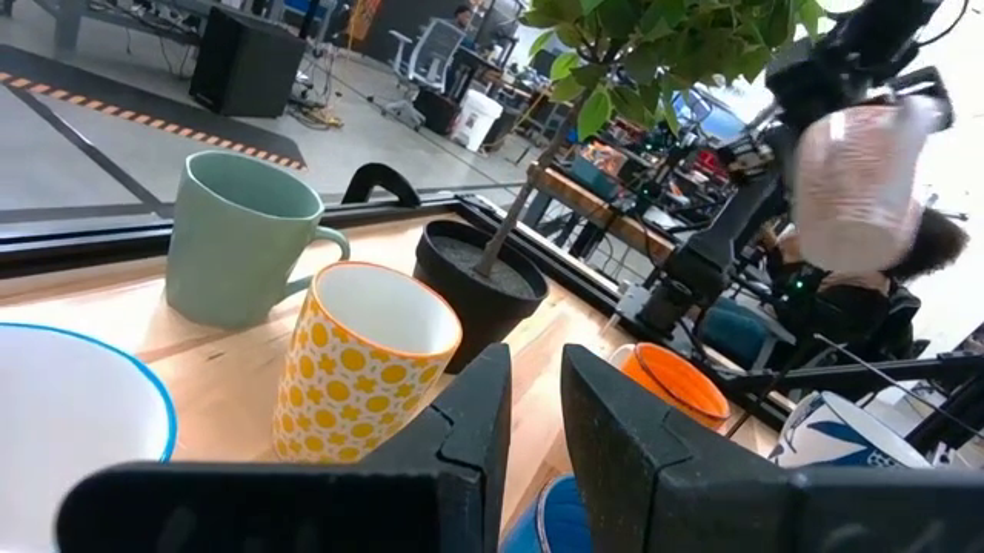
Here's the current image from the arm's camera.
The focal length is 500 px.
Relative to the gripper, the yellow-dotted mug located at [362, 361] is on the left.
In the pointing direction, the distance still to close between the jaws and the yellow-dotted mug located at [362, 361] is 11 cm.
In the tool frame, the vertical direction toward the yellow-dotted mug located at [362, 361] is down.
